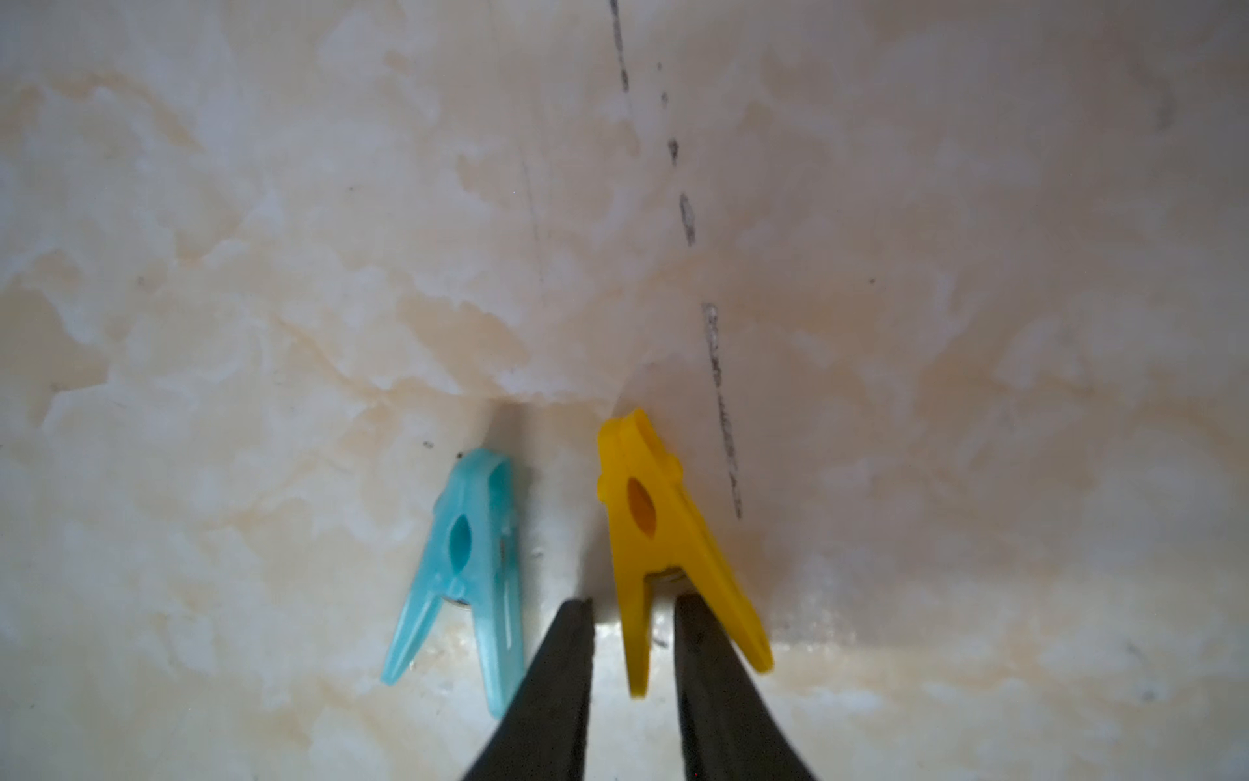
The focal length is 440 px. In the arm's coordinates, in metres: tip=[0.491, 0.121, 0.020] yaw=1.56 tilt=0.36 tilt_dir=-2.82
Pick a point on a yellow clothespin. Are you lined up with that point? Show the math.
Yellow clothespin: at (658, 526)
Where the gripper would land: (629, 635)
Error right in the image: about 0.007 m
Error up in the image: about 0.027 m
Image right, in the arm's axes = (cos(yaw), sin(yaw)) = (cos(1.56), sin(1.56)) = (0.011, 1.000)
Image up, in the arm's axes = (-sin(yaw), cos(yaw)) = (-1.000, 0.011)
Move = error right * image right + error up * image up = 0.007 * (0.011, 1.000) + 0.027 * (-1.000, 0.011) = (-0.027, 0.007) m
New position = tip + move = (0.491, 0.121) + (-0.027, 0.007) = (0.464, 0.128) m
Distance to move = sqrt((-0.027)^2 + 0.007^2) = 0.028 m
Lined up (within 0.02 m)? 0.028 >= 0.02, so no
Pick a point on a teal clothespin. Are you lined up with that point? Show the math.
Teal clothespin: at (473, 560)
Where the gripper would land: (629, 635)
Error right in the image: about -0.031 m
Error up in the image: about 0.018 m
Image right, in the arm's axes = (cos(yaw), sin(yaw)) = (cos(1.56), sin(1.56)) = (0.011, 1.000)
Image up, in the arm's axes = (-sin(yaw), cos(yaw)) = (-1.000, 0.011)
Move = error right * image right + error up * image up = -0.031 * (0.011, 1.000) + 0.018 * (-1.000, 0.011) = (-0.018, -0.031) m
New position = tip + move = (0.491, 0.121) + (-0.018, -0.031) = (0.473, 0.090) m
Distance to move = sqrt((-0.018)^2 + (-0.031)^2) = 0.036 m
Lined up (within 0.02 m)? 0.036 >= 0.02, so no
